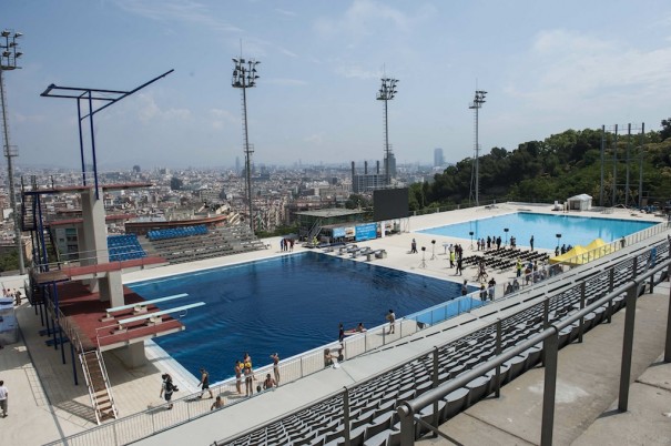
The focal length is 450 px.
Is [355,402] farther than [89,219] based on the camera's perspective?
No

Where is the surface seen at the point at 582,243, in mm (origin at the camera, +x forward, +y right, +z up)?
(34719, 18962, -1573)

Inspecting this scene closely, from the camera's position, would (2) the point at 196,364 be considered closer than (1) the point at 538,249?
Yes

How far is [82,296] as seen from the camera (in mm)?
19094

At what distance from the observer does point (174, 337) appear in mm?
18562

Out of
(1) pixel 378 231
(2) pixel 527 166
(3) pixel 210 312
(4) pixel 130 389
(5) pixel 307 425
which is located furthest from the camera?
(2) pixel 527 166

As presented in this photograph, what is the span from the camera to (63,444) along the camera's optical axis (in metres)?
10.2

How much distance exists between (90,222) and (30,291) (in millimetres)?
6826

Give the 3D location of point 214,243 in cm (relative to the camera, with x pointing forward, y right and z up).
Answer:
(3497, -933, -158)

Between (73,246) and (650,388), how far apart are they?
41844 millimetres

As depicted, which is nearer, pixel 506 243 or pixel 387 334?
pixel 387 334

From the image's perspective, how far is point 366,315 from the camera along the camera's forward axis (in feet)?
66.6

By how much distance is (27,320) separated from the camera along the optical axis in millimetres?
20891

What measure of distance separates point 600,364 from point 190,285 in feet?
79.1

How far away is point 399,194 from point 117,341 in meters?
28.0

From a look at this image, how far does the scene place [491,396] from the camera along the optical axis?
469 centimetres

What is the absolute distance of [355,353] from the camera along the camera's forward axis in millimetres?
14633

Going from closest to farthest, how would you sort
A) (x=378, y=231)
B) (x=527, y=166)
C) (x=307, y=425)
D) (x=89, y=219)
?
1. (x=307, y=425)
2. (x=89, y=219)
3. (x=378, y=231)
4. (x=527, y=166)

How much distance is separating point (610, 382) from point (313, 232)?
3380 centimetres

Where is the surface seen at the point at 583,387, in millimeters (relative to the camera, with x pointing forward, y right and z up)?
(4828, 2649, -1756)

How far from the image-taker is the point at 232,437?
3500 millimetres

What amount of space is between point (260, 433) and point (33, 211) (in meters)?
17.1

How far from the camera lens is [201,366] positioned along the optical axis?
621 inches
